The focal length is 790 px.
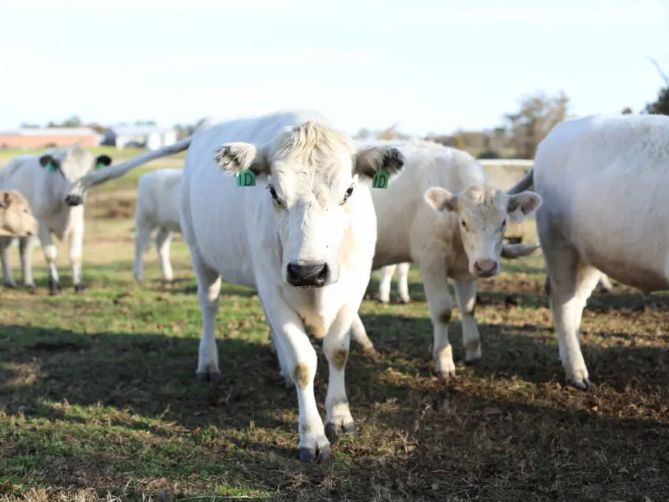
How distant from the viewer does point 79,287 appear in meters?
13.2

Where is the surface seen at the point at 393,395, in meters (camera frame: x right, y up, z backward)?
(0.53, -1.29, -7.03)

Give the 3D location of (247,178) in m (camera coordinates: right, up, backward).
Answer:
(-0.60, 0.50, -5.48)

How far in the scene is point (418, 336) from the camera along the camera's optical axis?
912 centimetres

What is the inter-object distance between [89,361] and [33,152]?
46.0 metres

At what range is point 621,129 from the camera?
7045 mm

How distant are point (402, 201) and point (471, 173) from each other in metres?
0.78

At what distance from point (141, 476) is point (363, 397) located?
231cm

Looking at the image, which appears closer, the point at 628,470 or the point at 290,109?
the point at 628,470

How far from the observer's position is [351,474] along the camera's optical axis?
5167 mm

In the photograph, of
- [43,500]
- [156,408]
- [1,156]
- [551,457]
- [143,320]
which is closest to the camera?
[43,500]

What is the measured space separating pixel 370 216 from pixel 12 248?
2082 centimetres

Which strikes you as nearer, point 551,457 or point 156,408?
point 551,457

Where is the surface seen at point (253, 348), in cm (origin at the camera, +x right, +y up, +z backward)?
(-89, -108, -874)

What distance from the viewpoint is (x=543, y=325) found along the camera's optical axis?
9682 millimetres

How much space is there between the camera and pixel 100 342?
9.09 metres

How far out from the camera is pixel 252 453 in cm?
560

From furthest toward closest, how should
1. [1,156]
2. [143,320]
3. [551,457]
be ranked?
[1,156], [143,320], [551,457]

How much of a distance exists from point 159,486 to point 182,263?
1372 cm

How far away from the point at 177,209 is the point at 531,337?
8.68 metres

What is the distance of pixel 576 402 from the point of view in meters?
6.69

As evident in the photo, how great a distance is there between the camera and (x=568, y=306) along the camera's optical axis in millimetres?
7479

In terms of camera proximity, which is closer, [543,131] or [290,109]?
[290,109]
